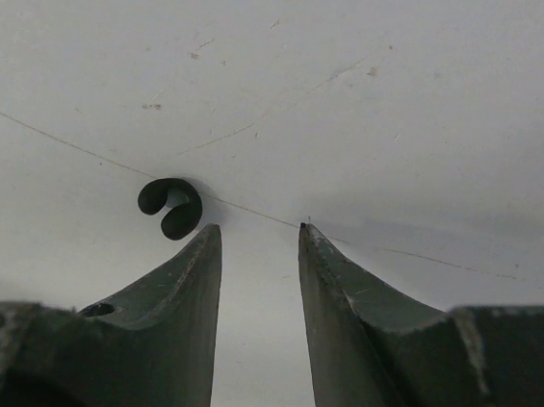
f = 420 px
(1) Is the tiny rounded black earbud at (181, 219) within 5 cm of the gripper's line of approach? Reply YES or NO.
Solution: YES
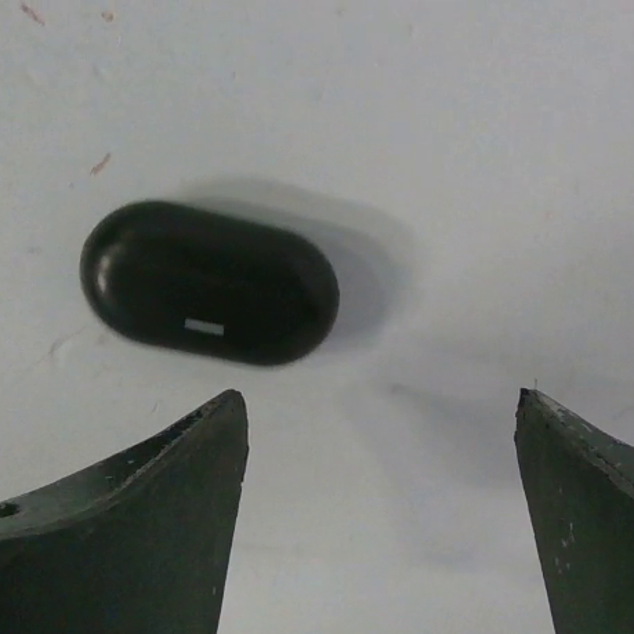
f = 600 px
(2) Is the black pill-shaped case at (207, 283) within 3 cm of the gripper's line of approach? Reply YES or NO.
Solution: NO
